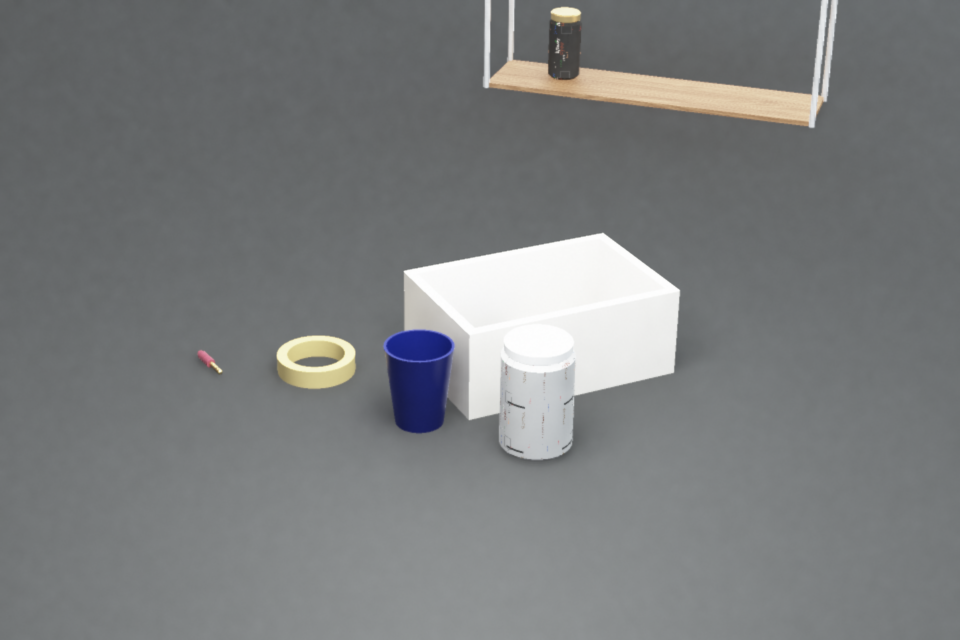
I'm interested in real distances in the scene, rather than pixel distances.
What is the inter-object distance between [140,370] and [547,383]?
0.58 meters

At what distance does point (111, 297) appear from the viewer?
243.2 centimetres

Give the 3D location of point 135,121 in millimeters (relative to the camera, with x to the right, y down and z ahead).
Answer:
(-622, -358, 3078)

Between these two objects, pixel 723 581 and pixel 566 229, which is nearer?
pixel 723 581

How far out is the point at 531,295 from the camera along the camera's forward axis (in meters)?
2.33

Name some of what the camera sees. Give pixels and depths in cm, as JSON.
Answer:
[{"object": "jar", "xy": [537, 392], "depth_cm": 199.8}]

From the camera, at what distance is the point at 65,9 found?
3.70 metres

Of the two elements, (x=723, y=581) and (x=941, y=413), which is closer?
(x=723, y=581)

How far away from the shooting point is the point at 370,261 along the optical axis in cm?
255.2

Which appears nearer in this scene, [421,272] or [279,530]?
[279,530]

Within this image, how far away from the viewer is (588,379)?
7.192 ft

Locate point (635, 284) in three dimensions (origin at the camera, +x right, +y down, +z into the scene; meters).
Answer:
(0.208, -0.047, 2.275)

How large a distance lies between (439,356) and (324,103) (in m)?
1.17

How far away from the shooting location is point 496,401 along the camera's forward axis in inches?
84.28

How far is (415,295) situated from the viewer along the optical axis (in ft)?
7.28

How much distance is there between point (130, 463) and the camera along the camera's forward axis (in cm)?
203.1

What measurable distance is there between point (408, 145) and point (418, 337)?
3.044 feet

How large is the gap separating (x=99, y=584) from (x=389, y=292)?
772 mm
